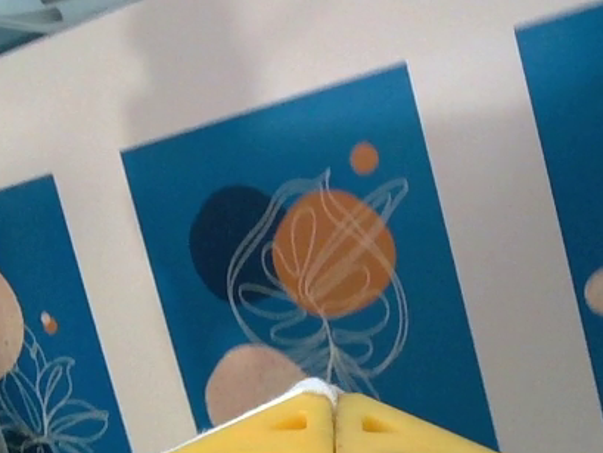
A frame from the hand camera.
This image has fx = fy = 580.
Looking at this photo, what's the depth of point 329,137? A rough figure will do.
Close to 71 cm.
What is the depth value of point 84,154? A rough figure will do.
The camera is 84 cm from point 84,154.
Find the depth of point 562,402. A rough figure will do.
Depth: 66 cm.
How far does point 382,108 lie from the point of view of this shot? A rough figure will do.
Depth: 68 cm.
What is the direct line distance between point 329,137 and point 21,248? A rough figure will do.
52 cm
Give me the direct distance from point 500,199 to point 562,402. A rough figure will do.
Roughly 25 cm in a straight line.
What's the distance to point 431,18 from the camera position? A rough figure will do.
Close to 65 cm.
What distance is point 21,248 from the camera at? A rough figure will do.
Around 90 cm.
